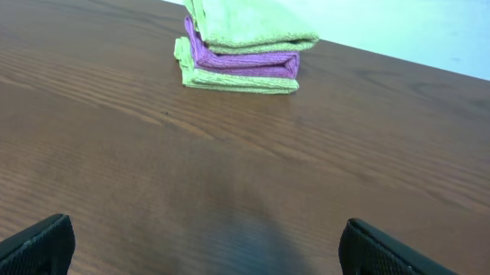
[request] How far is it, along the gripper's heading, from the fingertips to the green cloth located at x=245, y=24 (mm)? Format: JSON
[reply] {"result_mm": 301}
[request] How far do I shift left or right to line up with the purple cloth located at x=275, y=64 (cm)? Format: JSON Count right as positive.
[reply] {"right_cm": 9.2}
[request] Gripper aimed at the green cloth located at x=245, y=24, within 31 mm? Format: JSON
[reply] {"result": false}
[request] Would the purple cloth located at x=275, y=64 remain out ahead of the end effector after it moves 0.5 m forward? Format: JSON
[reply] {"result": false}
